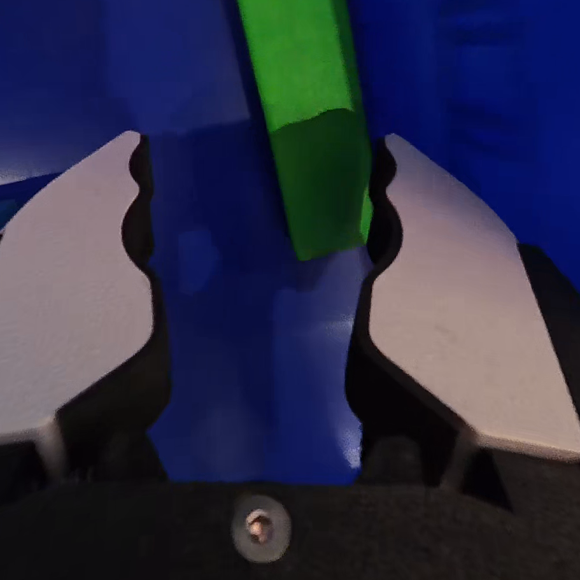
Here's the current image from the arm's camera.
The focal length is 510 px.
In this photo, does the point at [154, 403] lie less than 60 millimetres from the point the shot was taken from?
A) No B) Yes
A
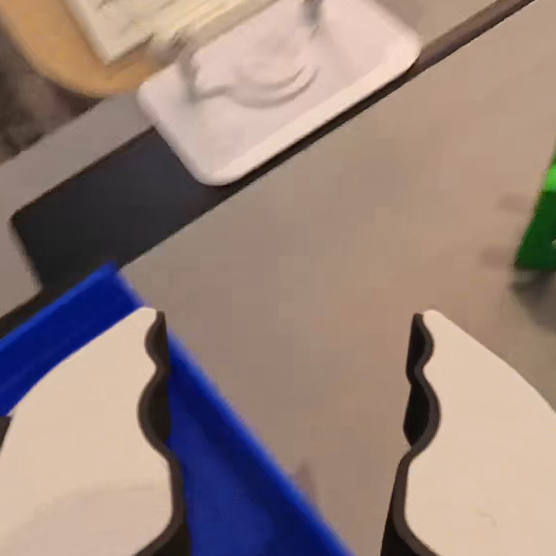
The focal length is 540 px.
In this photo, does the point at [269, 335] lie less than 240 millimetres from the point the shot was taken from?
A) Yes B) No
B
